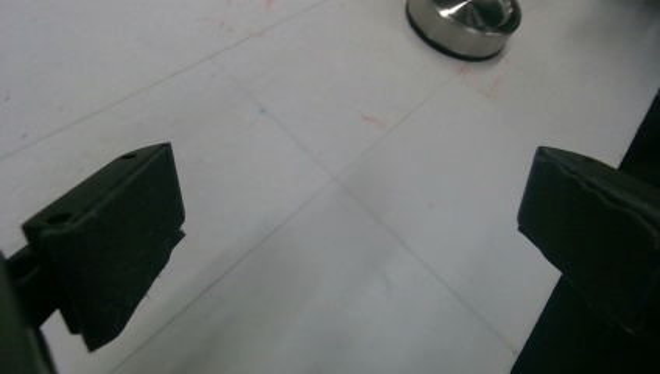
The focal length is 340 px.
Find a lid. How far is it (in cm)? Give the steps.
Pixel: (466, 24)
Opposite edges: (414, 30), (514, 30)
Size in the image = 514 - 414 = 100 px
True size ≈ 6.2 cm
Distance = focal length × true size / size in the image = 340 × 6.2 / 100 = 21.1 cm
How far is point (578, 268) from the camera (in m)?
0.071
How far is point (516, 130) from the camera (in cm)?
19.9
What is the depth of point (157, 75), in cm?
16.2
